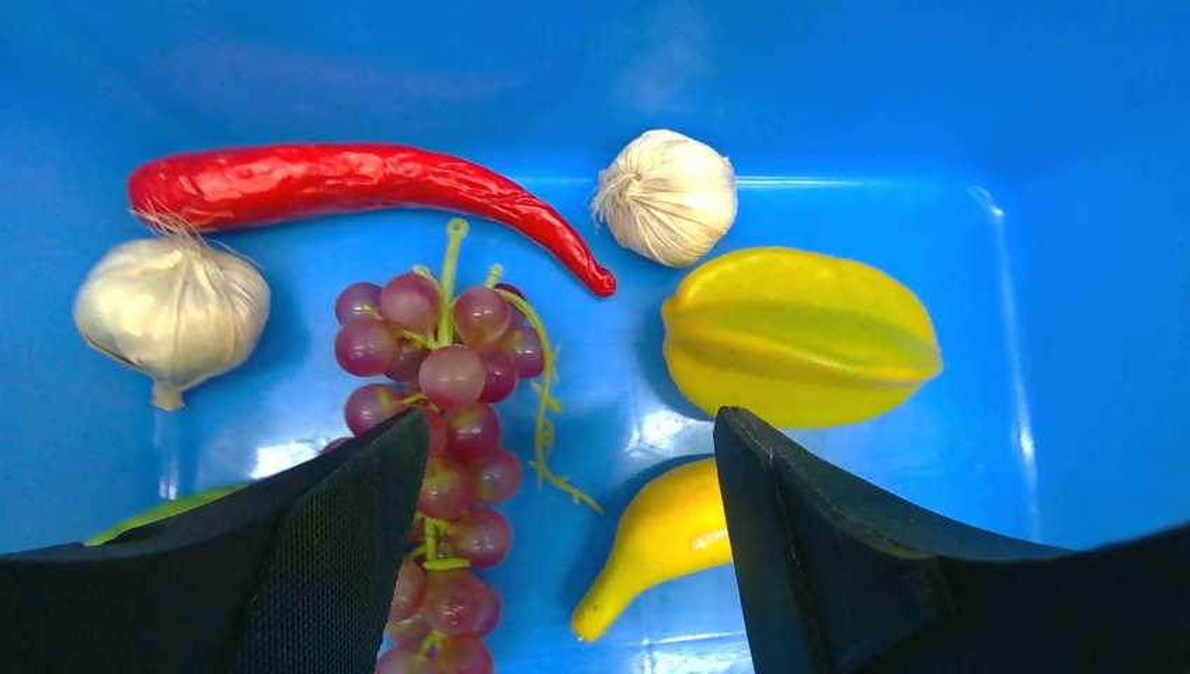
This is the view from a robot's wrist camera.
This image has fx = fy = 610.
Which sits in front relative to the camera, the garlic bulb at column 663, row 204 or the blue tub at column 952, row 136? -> the garlic bulb
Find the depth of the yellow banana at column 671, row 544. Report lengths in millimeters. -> 193 millimeters
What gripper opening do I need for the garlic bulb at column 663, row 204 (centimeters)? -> 4.4 centimeters
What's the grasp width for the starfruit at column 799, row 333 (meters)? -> 0.059 meters
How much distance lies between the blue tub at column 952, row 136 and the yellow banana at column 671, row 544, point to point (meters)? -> 0.186 meters
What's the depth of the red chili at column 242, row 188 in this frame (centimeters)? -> 18.9 centimeters
